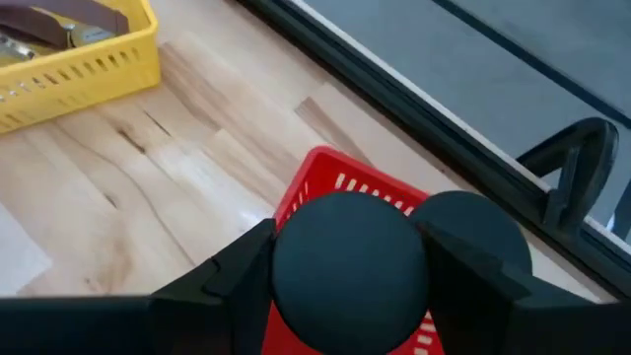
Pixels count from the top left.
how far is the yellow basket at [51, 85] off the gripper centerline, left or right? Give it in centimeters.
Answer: left 17.0
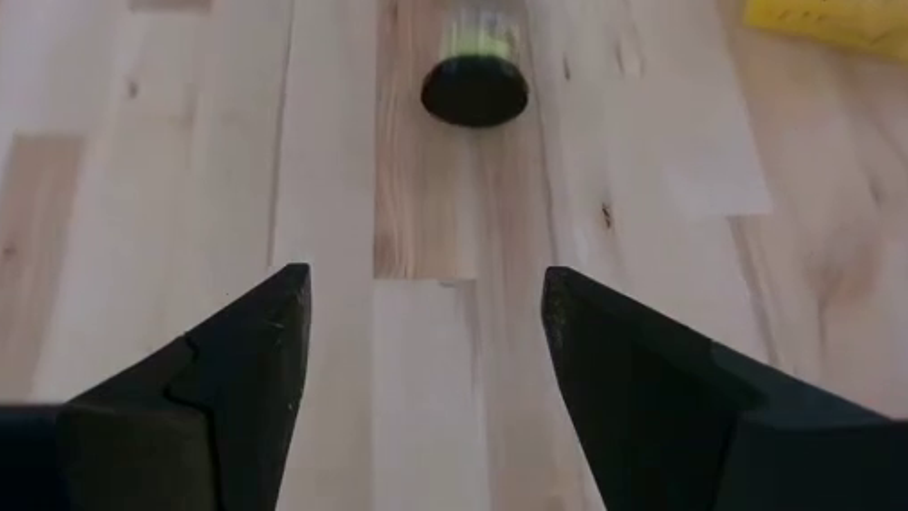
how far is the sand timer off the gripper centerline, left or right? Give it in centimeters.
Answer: right 3.3
